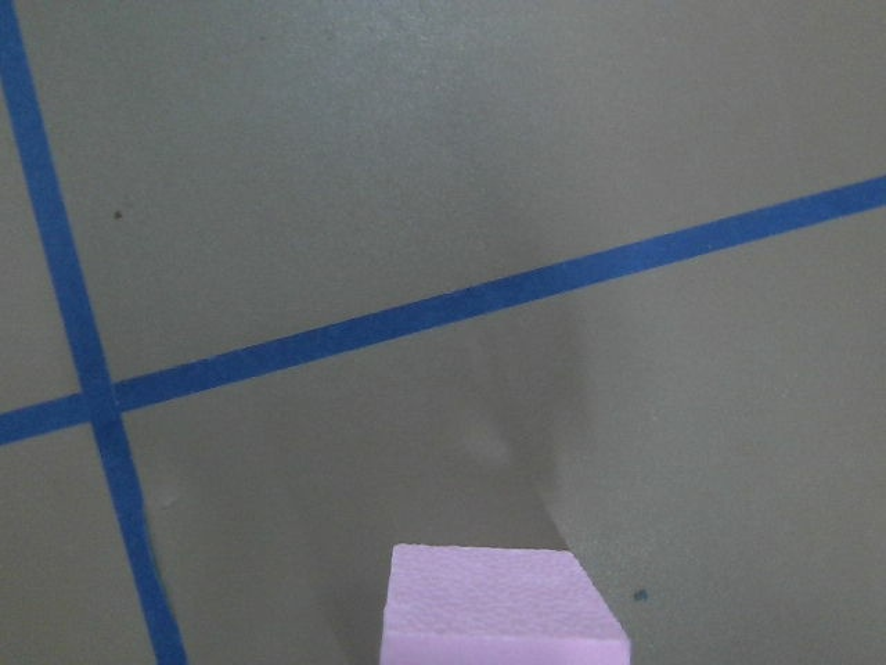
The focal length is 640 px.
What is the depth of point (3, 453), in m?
0.206
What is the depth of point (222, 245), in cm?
20.8
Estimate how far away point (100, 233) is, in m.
0.206
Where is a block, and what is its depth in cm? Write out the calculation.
Pixel: (465, 606)
Endpoints: (386, 604), (605, 604)
Size in pixels = 605 - 386 = 219 px
Physical size ≈ 5.2 cm
Distance from the camera = focal length * physical size / size in pixels = 640 * 5.2 / 219 = 15.2 cm
